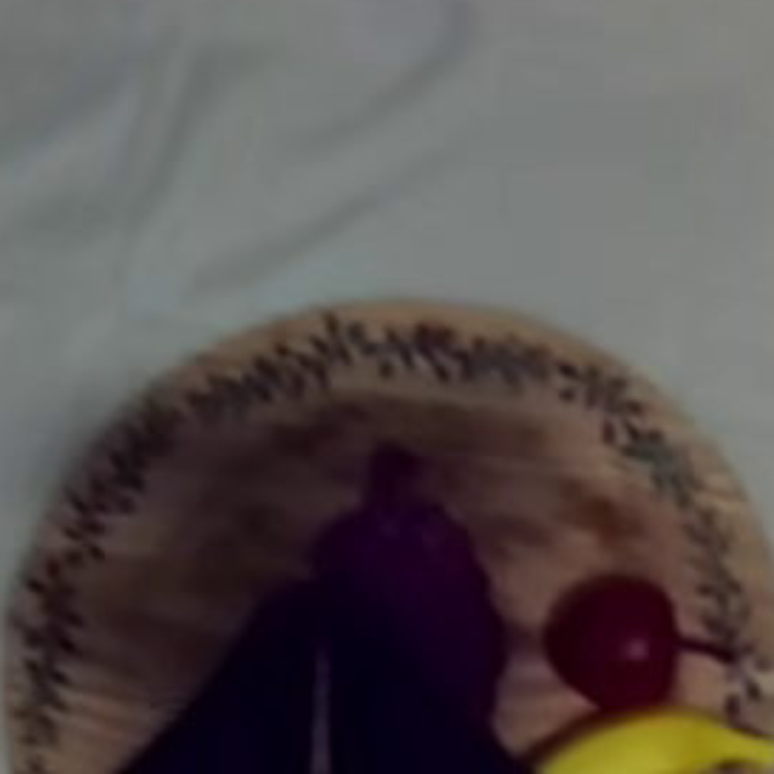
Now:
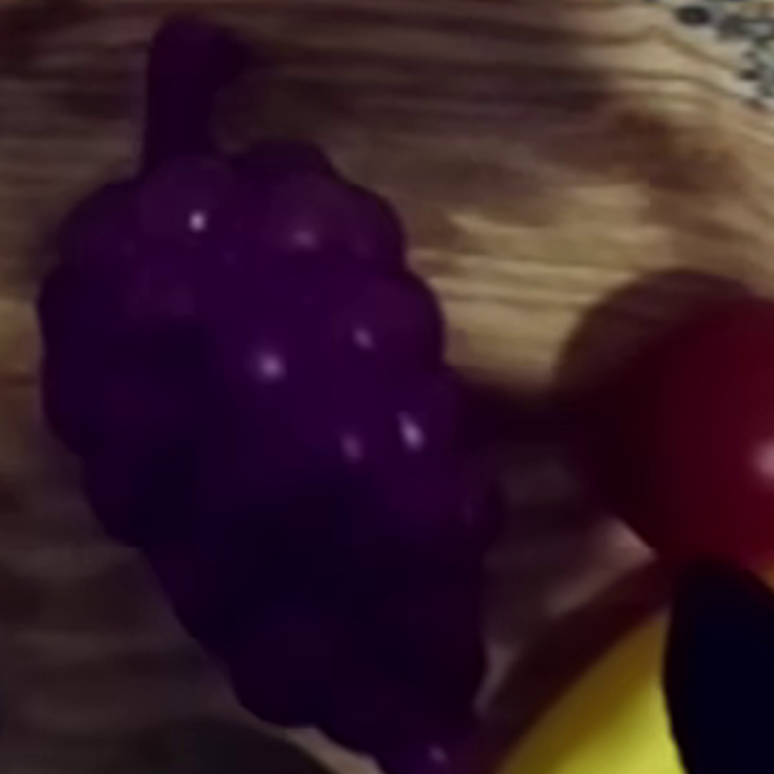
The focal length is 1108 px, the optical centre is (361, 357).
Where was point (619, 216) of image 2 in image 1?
[585, 546]
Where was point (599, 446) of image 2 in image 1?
[559, 646]
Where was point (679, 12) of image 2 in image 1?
[621, 449]
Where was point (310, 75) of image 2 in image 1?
[443, 473]
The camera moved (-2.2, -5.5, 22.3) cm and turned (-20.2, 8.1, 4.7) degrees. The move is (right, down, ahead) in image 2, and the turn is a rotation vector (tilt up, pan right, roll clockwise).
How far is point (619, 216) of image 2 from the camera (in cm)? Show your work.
Same point in image 1: (585, 546)
Lens distortion: small
Corrected for the turn = (585, 546) rotated by (20.2, -8.1, -4.7) degrees = (423, 139)
Disparity in x = 423 − 619 = -196 px
Pixels from centre = 423 − 361 = 62 px
Depth = (focal length × move right − pixels from centre × move ahead) / disparity = (1108 × (-2.2) − 62 × 22.3) / (-196) = (-2437.6 − 1382.6) / (-196) = -3820.2 / (-196) = 19.5 cm
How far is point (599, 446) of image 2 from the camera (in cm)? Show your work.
Same point in image 1: (559, 646)
Lens distortion: too large to triangulate
Estimated depth ≈ 18.2 cm
